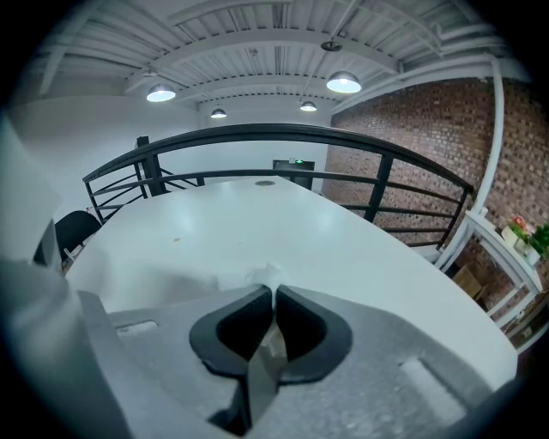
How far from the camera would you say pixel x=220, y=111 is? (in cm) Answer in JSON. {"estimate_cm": 312.7}
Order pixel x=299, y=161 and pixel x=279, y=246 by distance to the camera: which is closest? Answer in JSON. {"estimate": "pixel x=279, y=246"}
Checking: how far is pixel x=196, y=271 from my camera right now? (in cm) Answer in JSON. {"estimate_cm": 12.6}
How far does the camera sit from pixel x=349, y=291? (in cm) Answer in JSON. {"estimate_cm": 10.9}
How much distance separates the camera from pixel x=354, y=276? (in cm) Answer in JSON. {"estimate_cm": 12.3}
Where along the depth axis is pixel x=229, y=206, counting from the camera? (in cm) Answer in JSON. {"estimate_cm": 27.1}
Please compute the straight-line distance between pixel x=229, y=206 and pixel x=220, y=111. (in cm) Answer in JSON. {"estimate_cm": 471.5}
